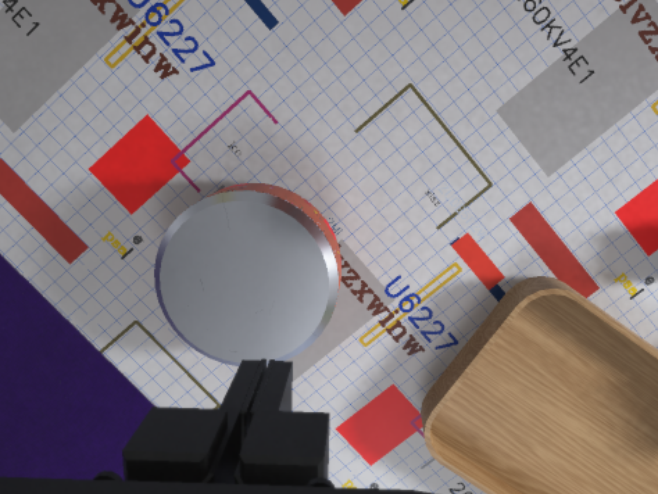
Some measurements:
**Question:** How far away from the viewer does the can located at x=249, y=274 sit?
**Answer:** 26.1 cm

**Question:** The tray located at x=594, y=432 closer than the surface at x=31, y=412?
**Answer:** yes

**Question:** Can you measure the tray located at x=594, y=432 to the can located at x=249, y=274?
**Answer:** 20.5 cm

